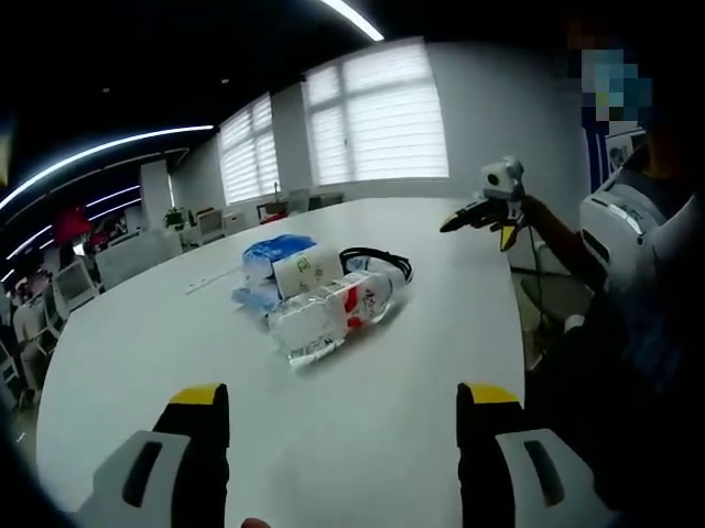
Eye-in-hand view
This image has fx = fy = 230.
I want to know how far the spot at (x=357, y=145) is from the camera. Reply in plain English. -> I'd estimate 7.9 ft.
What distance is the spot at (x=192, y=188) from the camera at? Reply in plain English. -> Maybe 15.9 ft.
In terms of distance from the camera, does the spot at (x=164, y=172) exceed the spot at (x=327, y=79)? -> Yes
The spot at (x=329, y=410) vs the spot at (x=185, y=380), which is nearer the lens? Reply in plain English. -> The spot at (x=329, y=410) is closest.
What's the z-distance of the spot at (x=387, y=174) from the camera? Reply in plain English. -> Looks like 7.7 ft.
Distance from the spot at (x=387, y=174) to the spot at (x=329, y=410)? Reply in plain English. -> I'd say 8.4 ft.
